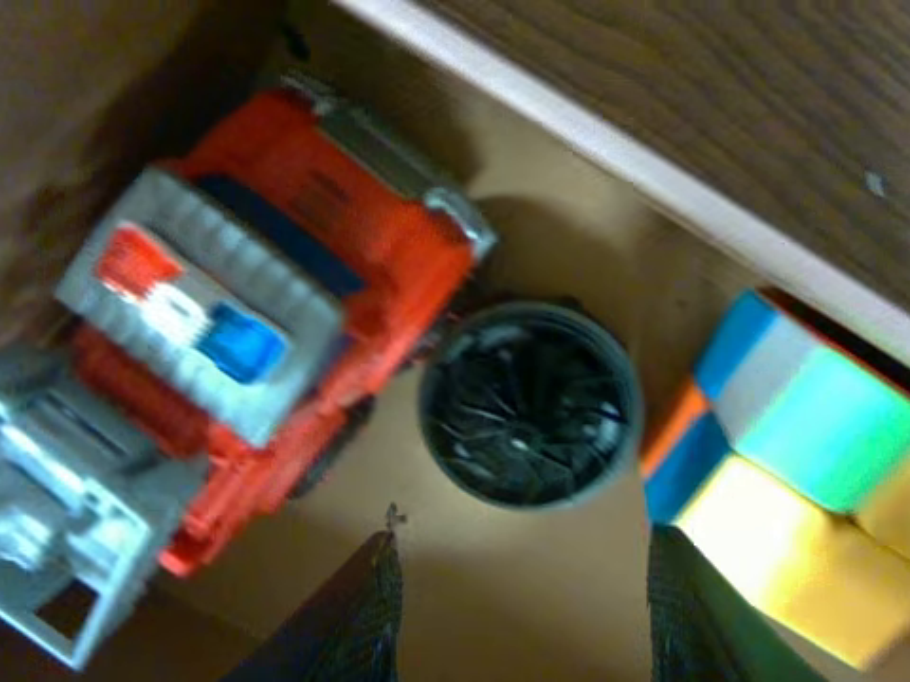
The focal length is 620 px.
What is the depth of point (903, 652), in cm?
11.4
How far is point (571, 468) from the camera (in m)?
0.144
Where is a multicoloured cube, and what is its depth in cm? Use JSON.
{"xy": [835, 465], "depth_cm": 11.0}
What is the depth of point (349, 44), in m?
0.146
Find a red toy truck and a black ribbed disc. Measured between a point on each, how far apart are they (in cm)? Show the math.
Red toy truck: at (230, 360), depth ≈ 9.5 cm
Black ribbed disc: at (529, 402), depth ≈ 14.1 cm
Offset across the image ≈ 4.9 cm
Depth offset = 14.1 − 9.5 = 4.6 cm
Straight-line distance = √(offset across the image² + depth offset²) = √(4.9² + 4.6²) = 6.7 cm
